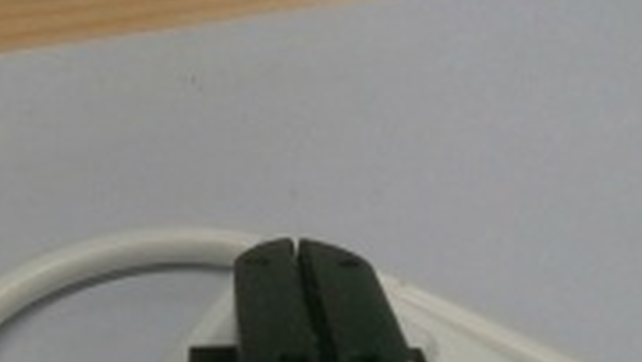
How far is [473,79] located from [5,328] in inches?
5.02

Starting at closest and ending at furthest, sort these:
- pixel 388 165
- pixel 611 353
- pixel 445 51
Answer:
pixel 611 353 → pixel 388 165 → pixel 445 51

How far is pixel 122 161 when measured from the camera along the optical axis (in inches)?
6.50

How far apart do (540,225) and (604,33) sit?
2.90 inches

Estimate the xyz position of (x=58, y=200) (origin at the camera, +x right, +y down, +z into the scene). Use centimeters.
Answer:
(-5.5, 0.4, 15.5)

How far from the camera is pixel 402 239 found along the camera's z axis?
0.540ft

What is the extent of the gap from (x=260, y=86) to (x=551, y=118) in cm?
7.1

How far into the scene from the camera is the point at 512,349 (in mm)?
146

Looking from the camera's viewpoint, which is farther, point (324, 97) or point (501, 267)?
point (324, 97)

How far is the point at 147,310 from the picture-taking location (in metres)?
0.142

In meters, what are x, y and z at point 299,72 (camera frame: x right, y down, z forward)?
(-0.006, -0.026, 0.193)

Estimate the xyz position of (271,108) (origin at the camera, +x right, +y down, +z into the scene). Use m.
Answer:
(-0.012, -0.017, 0.183)

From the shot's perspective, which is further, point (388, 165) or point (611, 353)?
point (388, 165)

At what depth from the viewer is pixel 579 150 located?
191 mm

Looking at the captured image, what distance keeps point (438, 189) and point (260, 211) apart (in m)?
0.040

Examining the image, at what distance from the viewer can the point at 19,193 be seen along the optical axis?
0.155m

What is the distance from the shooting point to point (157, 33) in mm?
194

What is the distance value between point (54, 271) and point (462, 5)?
5.36 inches

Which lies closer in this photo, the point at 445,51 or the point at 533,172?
the point at 533,172

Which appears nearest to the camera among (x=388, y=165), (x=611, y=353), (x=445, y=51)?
(x=611, y=353)

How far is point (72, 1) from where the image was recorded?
0.756ft

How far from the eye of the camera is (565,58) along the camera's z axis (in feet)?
0.698
